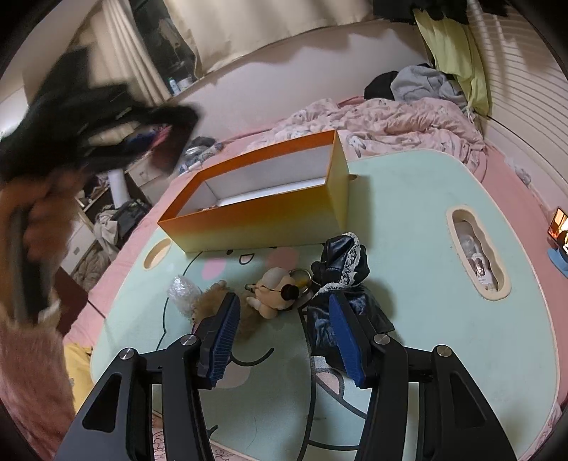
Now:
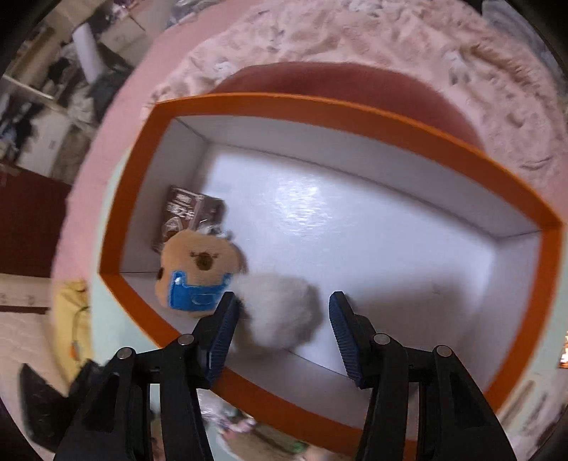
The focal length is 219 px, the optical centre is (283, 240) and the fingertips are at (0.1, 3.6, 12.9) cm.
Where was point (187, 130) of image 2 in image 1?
[208, 189]
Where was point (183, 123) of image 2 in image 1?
[207, 184]
